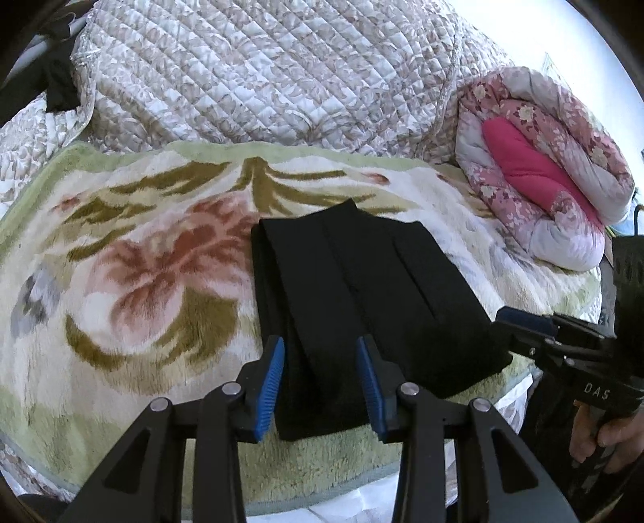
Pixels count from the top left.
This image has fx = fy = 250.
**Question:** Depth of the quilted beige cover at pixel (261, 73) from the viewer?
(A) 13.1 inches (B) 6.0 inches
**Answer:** A

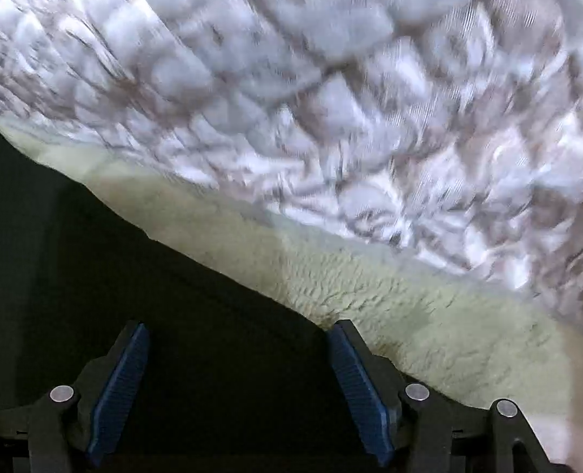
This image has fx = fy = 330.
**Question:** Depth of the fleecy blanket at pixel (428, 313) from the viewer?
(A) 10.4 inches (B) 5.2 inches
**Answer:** B

